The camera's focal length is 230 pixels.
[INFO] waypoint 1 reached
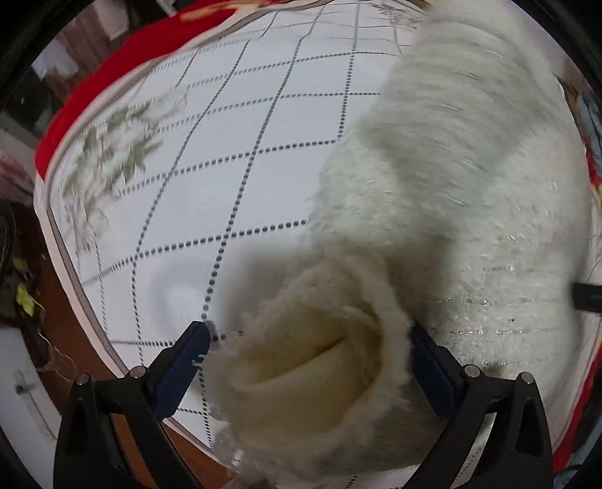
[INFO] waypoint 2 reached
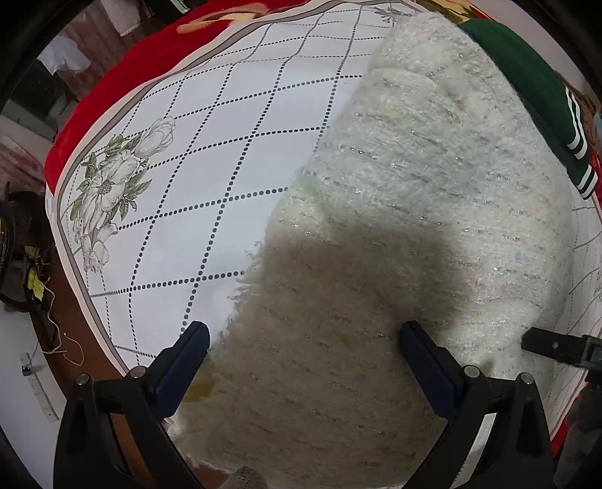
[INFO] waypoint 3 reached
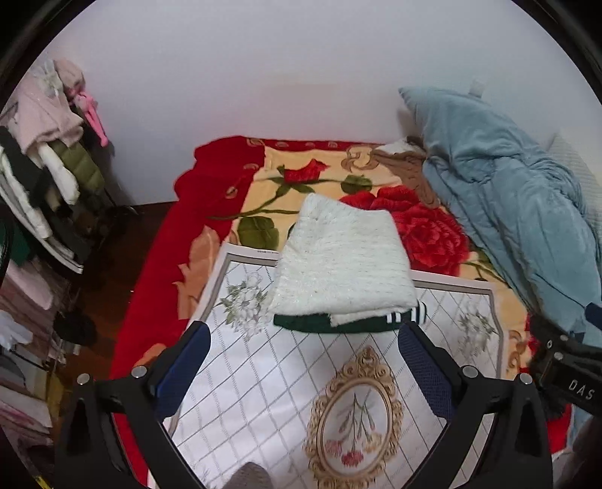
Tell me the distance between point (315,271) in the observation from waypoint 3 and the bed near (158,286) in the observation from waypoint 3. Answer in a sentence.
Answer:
I'd say 376mm.
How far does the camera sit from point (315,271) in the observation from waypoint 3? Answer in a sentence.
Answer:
Its depth is about 400mm.
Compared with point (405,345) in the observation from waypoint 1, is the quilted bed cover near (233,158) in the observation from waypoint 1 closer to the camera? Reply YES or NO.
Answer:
NO.
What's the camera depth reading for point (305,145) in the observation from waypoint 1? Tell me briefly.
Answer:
Looks like 136mm.
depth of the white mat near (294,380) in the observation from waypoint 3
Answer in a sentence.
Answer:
The camera is 368mm from the white mat near (294,380) in the observation from waypoint 3.
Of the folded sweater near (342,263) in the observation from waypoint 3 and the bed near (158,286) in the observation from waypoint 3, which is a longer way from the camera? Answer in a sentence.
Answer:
That's the bed.
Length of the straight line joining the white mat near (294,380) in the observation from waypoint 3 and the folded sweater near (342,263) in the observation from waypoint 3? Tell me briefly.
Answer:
Straight line: 229mm.
